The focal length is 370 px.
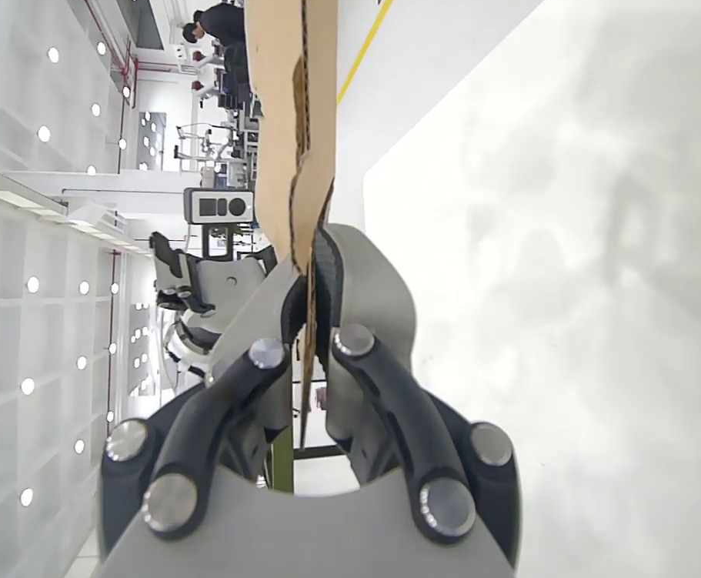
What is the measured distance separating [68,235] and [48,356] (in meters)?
1.95

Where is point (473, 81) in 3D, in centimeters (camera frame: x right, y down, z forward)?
(14.2, -24.0, 40.3)

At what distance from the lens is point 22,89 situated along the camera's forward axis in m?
4.07

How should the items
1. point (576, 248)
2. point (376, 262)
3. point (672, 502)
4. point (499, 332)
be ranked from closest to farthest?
point (376, 262)
point (672, 502)
point (576, 248)
point (499, 332)

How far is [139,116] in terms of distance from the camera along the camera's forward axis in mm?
6175

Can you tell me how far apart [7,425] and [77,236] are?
3.10m

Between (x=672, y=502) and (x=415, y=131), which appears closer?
(x=672, y=502)

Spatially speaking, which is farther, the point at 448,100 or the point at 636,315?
the point at 448,100

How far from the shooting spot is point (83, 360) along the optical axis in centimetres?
598.1

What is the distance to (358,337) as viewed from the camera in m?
0.09

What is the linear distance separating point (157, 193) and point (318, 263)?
5669 mm

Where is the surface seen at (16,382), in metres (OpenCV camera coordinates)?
(-4.413, 1.261, 4.478)

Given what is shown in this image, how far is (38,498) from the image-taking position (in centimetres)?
482.5

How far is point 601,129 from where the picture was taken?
26.9 centimetres

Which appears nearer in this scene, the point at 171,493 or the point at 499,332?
the point at 171,493

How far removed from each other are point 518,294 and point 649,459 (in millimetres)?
164

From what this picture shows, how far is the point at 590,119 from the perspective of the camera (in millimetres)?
276

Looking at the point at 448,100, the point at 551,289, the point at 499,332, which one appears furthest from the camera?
the point at 448,100

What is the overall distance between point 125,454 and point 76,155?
23.703 ft

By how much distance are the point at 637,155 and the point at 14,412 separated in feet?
21.10

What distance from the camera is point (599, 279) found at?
28.8cm

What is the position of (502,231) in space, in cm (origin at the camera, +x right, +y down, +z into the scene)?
(15.8, -6.1, 38.9)

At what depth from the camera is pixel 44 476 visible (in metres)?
4.97
